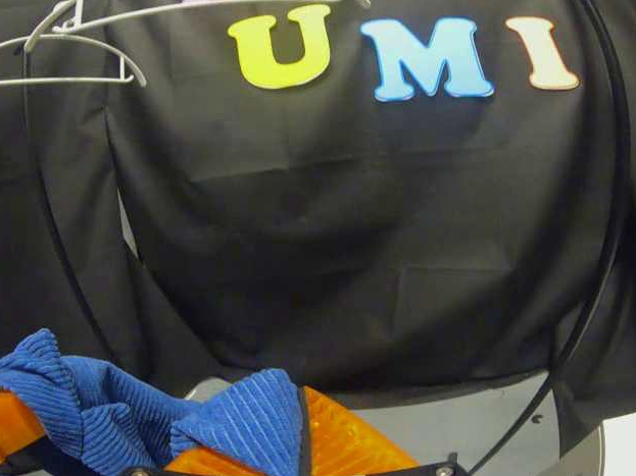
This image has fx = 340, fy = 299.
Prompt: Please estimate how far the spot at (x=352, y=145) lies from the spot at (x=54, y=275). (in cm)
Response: Around 94.2 centimeters, point to point.

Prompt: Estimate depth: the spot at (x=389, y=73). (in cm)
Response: Close to 76.5 centimeters.

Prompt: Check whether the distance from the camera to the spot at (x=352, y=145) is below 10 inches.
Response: no

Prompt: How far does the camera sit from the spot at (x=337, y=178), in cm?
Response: 85.9 centimeters.

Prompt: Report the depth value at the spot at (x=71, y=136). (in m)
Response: It's about 0.755 meters away.

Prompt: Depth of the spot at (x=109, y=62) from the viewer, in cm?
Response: Around 80.7 centimeters.

